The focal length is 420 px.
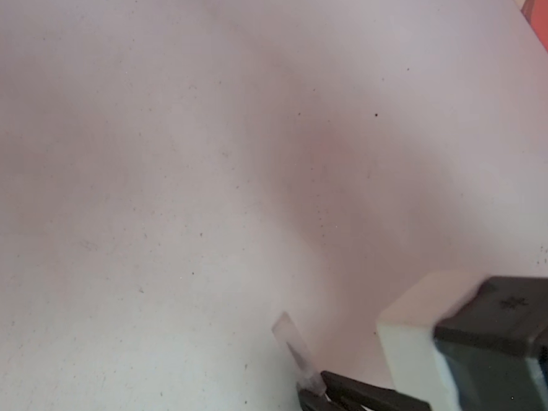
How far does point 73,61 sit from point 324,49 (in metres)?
0.158

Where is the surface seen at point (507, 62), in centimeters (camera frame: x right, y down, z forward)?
(19.3, -11.2, 44.9)

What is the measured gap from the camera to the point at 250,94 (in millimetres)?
230

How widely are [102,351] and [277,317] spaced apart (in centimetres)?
10.0

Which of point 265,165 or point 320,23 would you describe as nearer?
point 265,165

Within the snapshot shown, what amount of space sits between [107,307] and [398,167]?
0.225 meters

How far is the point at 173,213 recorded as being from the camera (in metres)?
0.188

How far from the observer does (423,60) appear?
0.352 metres

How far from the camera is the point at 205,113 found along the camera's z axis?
0.683 ft

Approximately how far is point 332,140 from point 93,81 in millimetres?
150

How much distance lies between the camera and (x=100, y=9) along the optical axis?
6.87 inches

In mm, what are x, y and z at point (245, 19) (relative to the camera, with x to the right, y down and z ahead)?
(-18, -90, 234)

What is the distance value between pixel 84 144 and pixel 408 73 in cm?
24.7

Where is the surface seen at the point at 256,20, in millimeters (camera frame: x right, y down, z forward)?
(-12, -91, 239)

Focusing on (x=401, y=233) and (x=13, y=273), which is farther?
(x=401, y=233)

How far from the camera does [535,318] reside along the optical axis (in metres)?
0.130

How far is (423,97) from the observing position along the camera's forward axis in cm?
34.8

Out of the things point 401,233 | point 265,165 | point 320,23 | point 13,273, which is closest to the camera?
point 13,273

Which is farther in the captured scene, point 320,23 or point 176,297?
point 320,23

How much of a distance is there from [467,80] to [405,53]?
0.084 m

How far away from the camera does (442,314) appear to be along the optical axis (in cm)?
14.4

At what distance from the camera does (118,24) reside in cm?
18.0

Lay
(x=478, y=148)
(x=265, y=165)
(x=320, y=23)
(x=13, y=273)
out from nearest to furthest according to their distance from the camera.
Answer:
(x=13, y=273) → (x=265, y=165) → (x=320, y=23) → (x=478, y=148)
